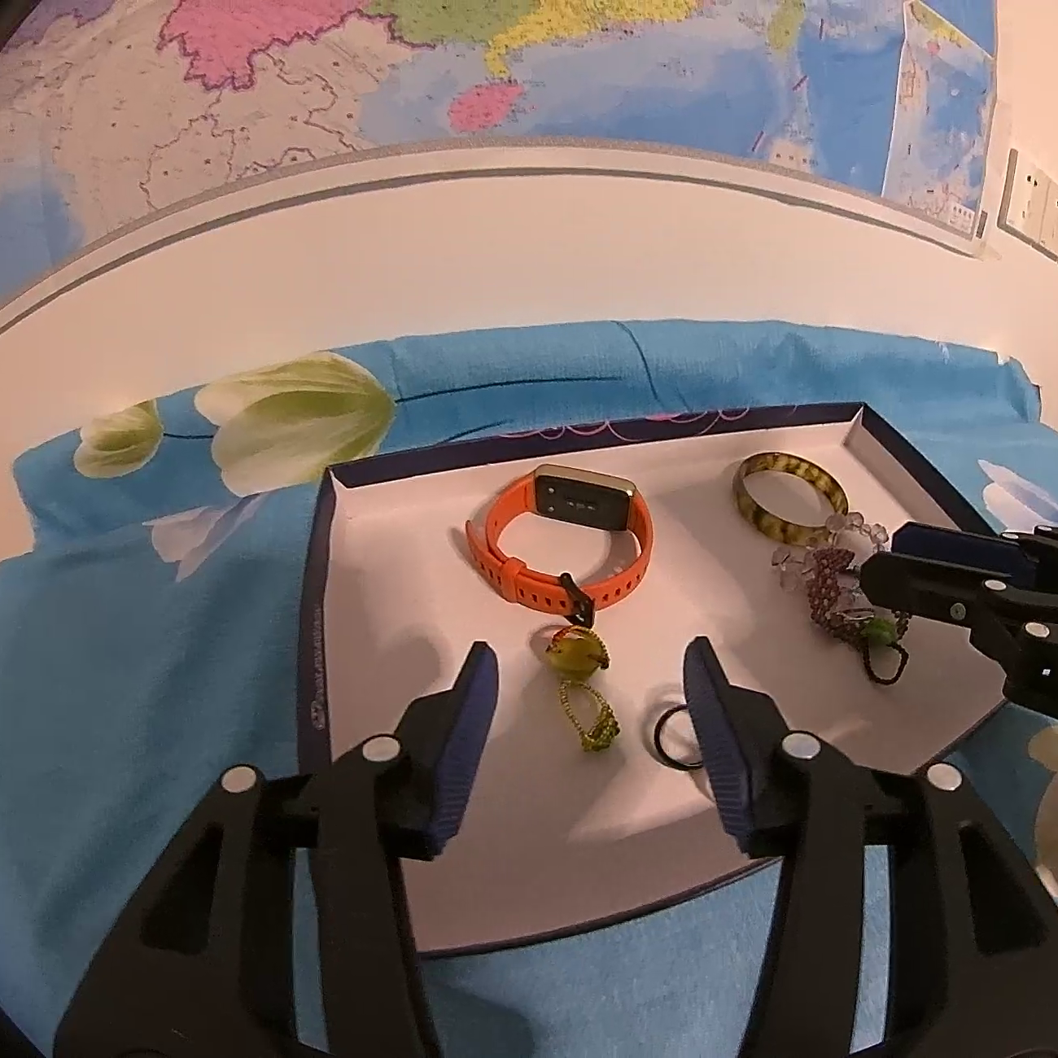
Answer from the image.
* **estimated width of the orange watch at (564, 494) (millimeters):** 69
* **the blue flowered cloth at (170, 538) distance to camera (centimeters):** 19.5
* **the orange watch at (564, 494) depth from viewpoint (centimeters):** 21.0
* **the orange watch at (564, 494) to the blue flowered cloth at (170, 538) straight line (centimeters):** 21.1
